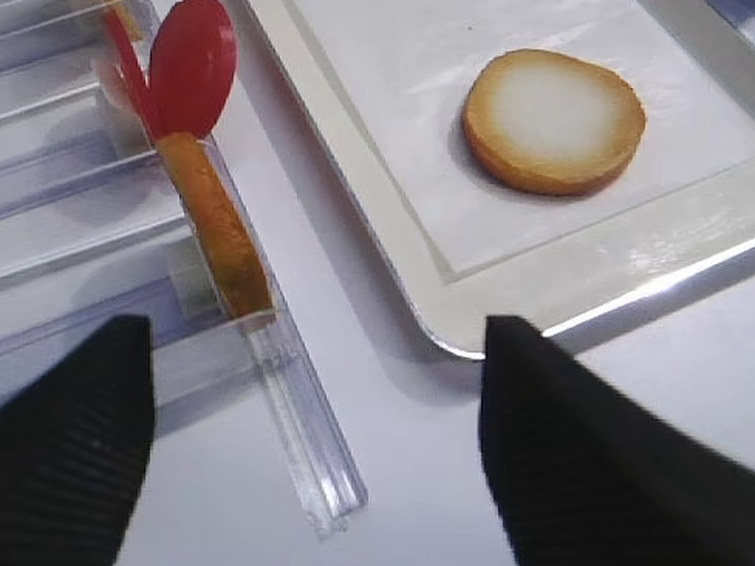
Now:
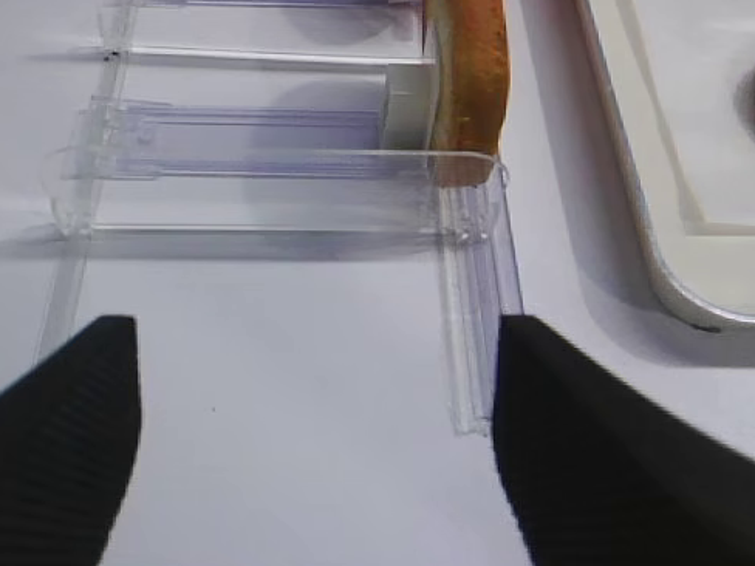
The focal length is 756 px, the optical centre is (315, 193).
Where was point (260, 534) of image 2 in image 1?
out of view
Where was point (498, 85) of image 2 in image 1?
[250, 262]
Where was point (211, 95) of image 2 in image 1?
[14, 316]
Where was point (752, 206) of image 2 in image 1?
[487, 241]
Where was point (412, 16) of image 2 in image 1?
hidden
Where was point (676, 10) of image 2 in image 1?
[382, 85]
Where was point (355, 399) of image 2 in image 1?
[234, 552]
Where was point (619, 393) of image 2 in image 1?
on the gripper
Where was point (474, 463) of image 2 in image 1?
[345, 562]
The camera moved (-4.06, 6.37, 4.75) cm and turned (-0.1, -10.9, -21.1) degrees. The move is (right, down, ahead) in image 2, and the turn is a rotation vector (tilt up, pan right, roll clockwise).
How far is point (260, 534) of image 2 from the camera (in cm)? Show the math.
Same point in image 1: out of view, so can't triangulate
Estimated depth: about 25.5 cm
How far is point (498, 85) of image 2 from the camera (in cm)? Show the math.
Same point in image 1: (250, 262)
Lens distortion: small
With the camera's turn undone = (250, 262) rotated by (0.1, 10.9, 21.1) degrees = (371, 259)
Parallax in y = 259 - 85 = 174 px
Pixels from centre = 259 - 193 = 66 px
Depth = (focal length * move down - pixels from centre * move ahead) / parallax = (756 * 6.37 - 66 * 4.75) / 174 = (4815.72 - 313.5) / 174 = 4502.22 / 174 = 25.9 cm
